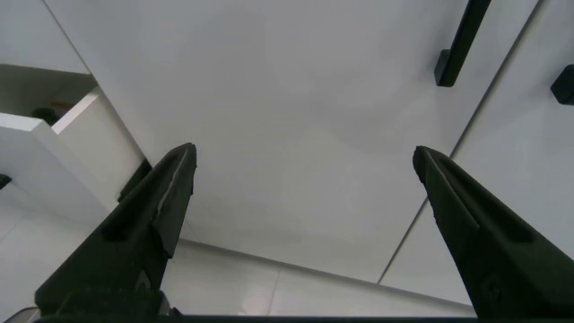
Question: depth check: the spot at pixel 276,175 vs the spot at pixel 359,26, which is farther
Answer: the spot at pixel 276,175

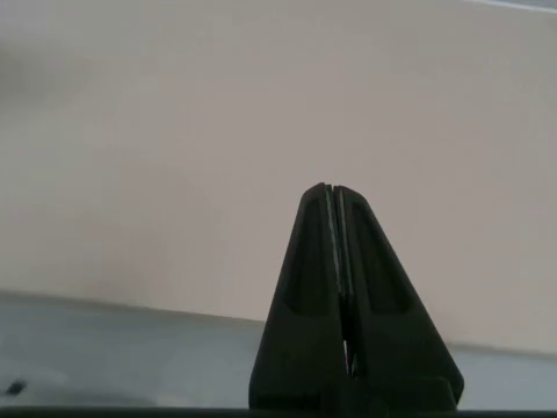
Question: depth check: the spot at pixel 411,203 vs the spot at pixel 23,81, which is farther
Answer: the spot at pixel 23,81

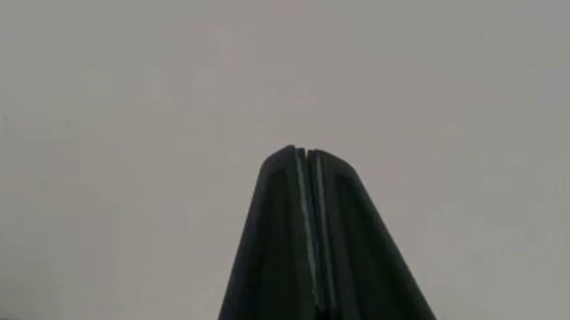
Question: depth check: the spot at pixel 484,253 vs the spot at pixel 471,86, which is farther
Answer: the spot at pixel 471,86

